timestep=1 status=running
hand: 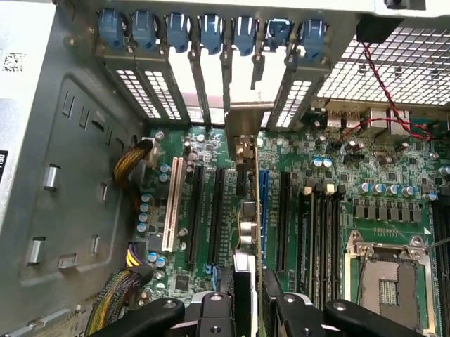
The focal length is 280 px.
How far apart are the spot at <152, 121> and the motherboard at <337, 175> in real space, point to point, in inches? 7.5 in
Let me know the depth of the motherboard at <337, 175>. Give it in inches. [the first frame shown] 10.5 in
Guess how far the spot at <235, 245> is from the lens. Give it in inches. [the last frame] 10.0 in
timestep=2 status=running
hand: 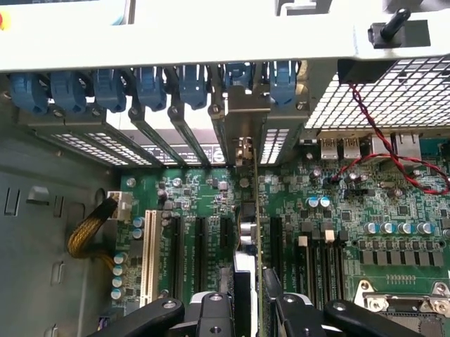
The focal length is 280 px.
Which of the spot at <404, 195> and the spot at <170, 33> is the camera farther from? The spot at <404, 195>
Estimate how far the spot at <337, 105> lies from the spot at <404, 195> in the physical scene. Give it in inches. 4.5 in
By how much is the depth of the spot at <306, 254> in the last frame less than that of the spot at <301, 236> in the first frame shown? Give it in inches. 2.1 in
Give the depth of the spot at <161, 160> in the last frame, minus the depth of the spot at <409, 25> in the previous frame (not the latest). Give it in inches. 2.7 in
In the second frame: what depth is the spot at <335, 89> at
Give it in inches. 5.8 in
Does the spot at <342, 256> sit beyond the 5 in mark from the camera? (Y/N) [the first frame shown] Y
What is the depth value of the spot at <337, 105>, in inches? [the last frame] 6.6 in
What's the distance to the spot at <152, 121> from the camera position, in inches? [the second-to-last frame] 10.9 in
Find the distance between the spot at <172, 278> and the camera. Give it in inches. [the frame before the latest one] 9.8 in
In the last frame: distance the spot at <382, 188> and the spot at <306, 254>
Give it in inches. 3.6 in
